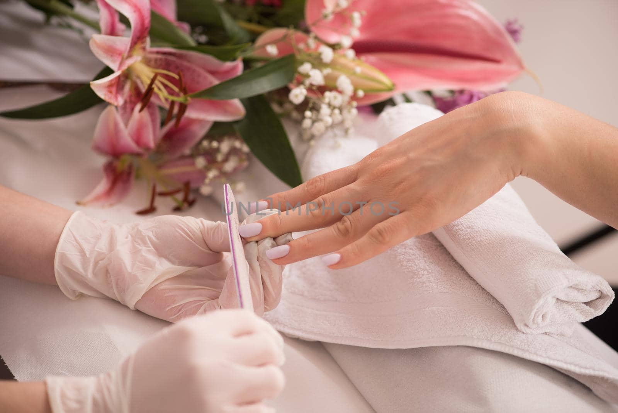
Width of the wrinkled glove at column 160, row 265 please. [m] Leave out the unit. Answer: 0.076
